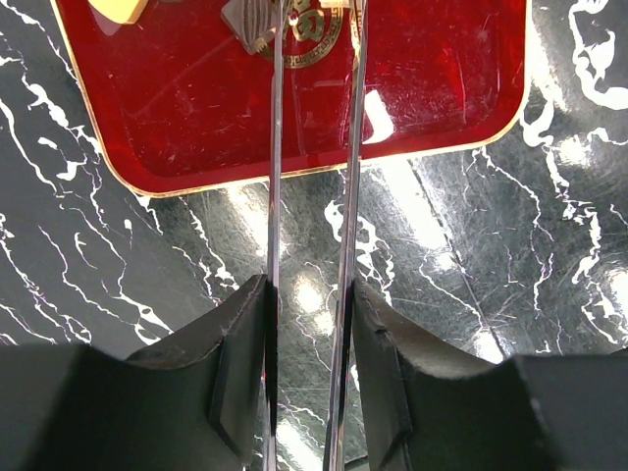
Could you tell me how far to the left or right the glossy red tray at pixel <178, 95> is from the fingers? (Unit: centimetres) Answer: 8.0 to the left
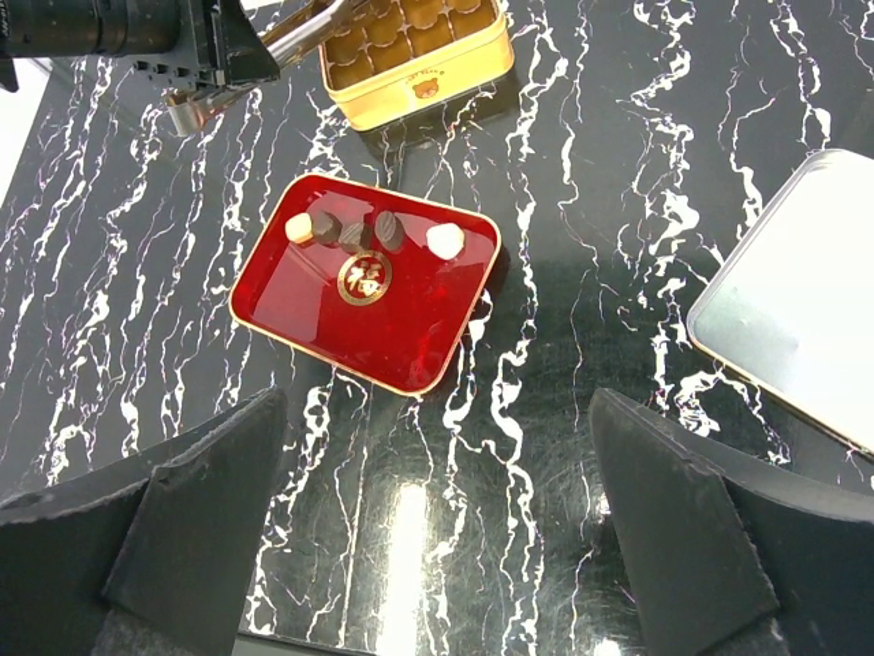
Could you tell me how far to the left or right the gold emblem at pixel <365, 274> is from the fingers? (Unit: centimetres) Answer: 6.9 to the left
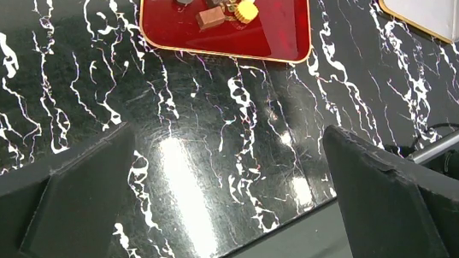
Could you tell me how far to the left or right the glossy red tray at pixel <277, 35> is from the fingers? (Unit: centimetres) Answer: 6.3 to the right
